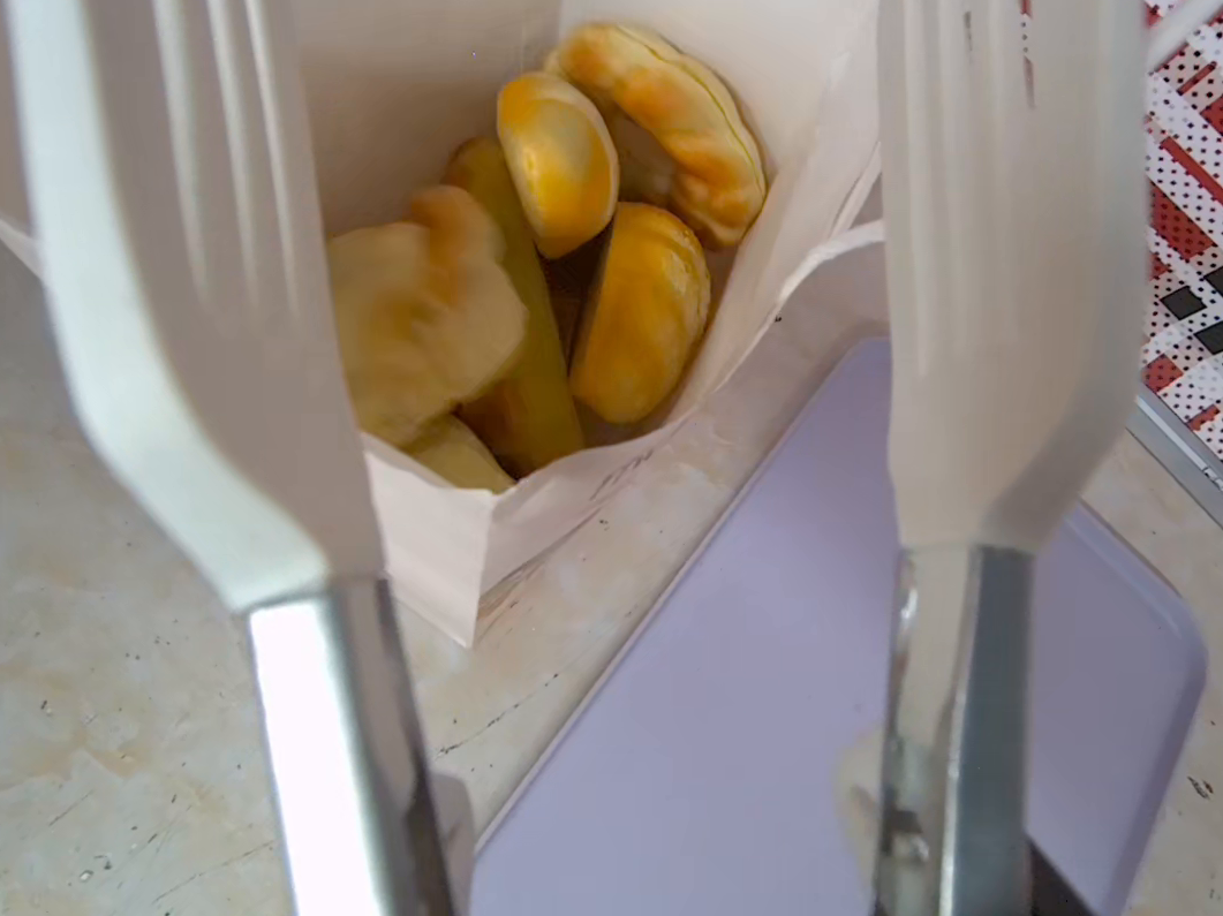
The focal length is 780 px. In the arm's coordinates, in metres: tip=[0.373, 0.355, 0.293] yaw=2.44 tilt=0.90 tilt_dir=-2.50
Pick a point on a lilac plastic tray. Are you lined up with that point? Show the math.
Lilac plastic tray: pixel (665, 891)
Going straight down, the gripper lands at: (498, 763)
Gap right in the image: about 0.075 m
Gap up in the image: about -0.048 m
Image right, in the arm's axes = (cos(yaw), sin(yaw)) = (cos(2.44), sin(2.44)) = (-0.764, 0.645)
Image up, in the arm's axes = (-sin(yaw), cos(yaw)) = (-0.645, -0.764)
Move = gap right * image right + gap up * image up = 0.075 * (-0.764, 0.645) + (-0.048) * (-0.645, -0.764) = (-0.026, 0.085) m
Target = tip + move = (0.373, 0.355) + (-0.026, 0.085) = (0.347, 0.440) m
Length of the move = sqrt((-0.026)^2 + 0.085^2) = 0.089 m
Lined up (within 0.02 m)? 0.089 >= 0.02, so no
